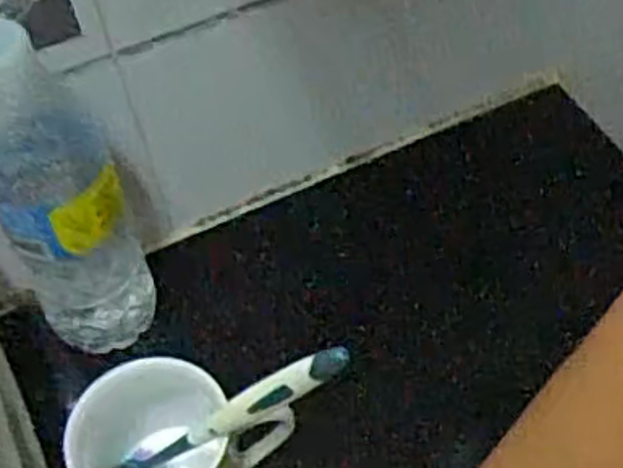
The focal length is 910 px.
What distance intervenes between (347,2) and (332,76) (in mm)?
56

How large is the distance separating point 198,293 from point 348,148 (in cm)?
14.3

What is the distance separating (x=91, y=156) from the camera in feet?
1.65

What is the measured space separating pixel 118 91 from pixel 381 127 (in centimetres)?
19.7

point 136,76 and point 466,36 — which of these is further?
point 466,36

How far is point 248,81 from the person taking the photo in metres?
0.55

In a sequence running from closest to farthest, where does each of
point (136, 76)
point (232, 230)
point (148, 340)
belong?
point (136, 76), point (148, 340), point (232, 230)

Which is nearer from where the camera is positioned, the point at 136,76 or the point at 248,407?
the point at 248,407

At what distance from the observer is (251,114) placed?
56.5 centimetres

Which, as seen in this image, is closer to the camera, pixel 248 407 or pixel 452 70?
pixel 248 407

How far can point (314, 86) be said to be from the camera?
1.886 feet

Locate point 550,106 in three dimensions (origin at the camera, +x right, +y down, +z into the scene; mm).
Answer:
(174, -93, 660)

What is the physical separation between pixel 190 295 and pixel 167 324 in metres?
0.03

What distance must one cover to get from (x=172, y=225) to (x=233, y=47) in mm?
127

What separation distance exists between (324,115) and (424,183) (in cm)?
9.7

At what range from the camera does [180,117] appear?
535mm

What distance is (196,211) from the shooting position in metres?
0.59

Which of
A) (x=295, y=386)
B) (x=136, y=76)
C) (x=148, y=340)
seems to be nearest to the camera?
(x=295, y=386)

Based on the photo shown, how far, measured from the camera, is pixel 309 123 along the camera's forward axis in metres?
0.59

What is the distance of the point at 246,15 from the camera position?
503 millimetres

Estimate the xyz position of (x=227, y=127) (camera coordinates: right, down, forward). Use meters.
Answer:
(-0.051, -0.065, 0.562)

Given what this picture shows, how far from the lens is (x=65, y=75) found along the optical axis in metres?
0.47

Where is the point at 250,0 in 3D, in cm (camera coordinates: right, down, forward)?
(-3.3, -12.4, 49.5)
